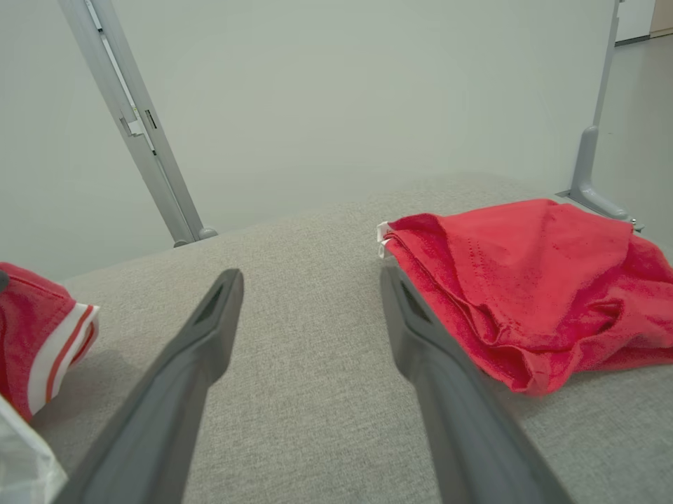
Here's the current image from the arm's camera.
1. How far off is the surface at [628, 422] from whoever took this picture? Measure in inches.
7.2
2. The surface at [74, 205] is how far from the camera? Measure in inches.
24.7
3. Camera distance of the surface at [571, 306]? Measure in inches.
8.1
4. So how far away from us is the surface at [481, 92] in this picture? Measure in inches.
29.8
5. Now determine: the surface at [304, 272] or the surface at [41, 427], which is farther from the camera?
surface at [304, 272]
